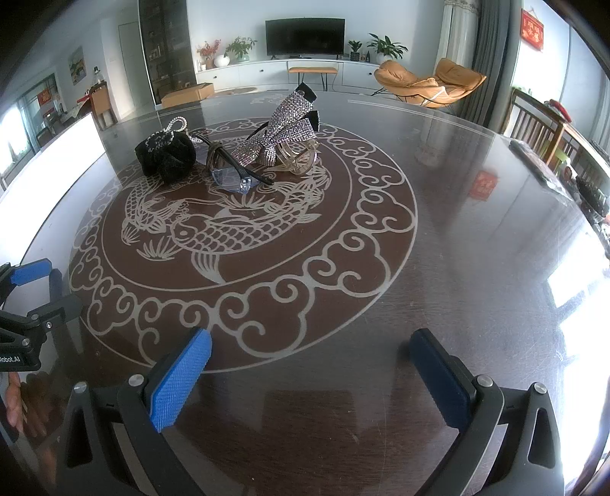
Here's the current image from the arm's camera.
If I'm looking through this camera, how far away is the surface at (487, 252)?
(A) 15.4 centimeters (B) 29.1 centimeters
A
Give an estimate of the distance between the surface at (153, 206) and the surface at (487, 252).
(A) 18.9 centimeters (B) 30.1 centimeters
B
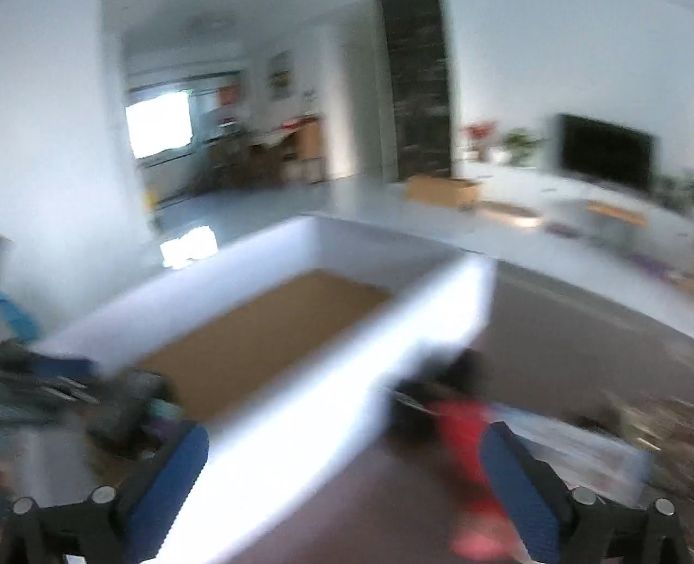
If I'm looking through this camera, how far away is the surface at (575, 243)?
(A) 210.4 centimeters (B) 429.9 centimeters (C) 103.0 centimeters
A
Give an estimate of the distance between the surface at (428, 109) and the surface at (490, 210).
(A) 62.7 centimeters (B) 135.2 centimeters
B
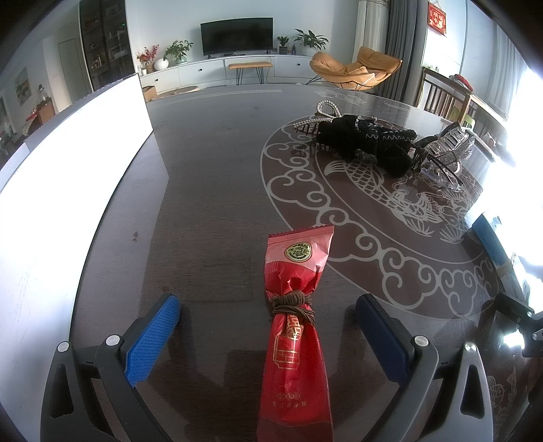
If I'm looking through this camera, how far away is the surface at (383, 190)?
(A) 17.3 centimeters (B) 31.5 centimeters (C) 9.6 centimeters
A
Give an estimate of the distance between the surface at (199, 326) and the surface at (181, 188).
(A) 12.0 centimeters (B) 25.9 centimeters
A
